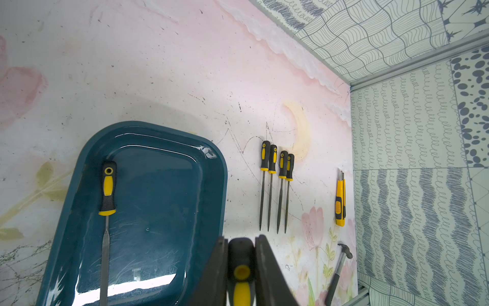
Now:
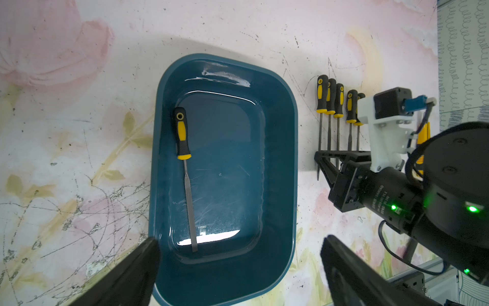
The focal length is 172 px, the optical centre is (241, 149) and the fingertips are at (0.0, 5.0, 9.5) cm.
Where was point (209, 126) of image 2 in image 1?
[143, 180]
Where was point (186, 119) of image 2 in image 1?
[116, 173]
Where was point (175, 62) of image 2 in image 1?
[109, 126]
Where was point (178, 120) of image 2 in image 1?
[106, 175]
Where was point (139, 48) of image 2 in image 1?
[76, 98]
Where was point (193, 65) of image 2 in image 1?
[129, 129]
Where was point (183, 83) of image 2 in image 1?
[122, 137]
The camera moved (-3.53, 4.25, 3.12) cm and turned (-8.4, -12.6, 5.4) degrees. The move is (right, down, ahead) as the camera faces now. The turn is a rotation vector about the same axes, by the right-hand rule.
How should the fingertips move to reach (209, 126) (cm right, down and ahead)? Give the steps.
Same point in image 1: (143, 180)
Lens distortion: small, but non-square pixels can throw off triangulation
Depth by eye ≈ 24.2 cm
Right of the camera ≈ -4.5 cm
Down from the camera ≈ -2.9 cm
From the fingertips = (right, down, depth) - fingertips = (-4.5, -2.9, 24.2) - (0.0, 5.0, 9.5) = (-4.5, -7.9, 14.7) cm
Between the fingers? no
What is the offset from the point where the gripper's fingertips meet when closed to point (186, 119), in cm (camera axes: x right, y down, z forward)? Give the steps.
Same point in image 1: (116, 173)
Lens distortion: small, but non-square pixels can throw off triangulation
Depth by eye ≈ 21.8 cm
Right of the camera ≈ -6.9 cm
Down from the camera ≈ -3.5 cm
From the fingertips = (right, down, depth) - fingertips = (-6.9, -3.5, 21.8) - (0.0, 5.0, 9.5) = (-6.9, -8.5, 12.3) cm
Between the fingers? no
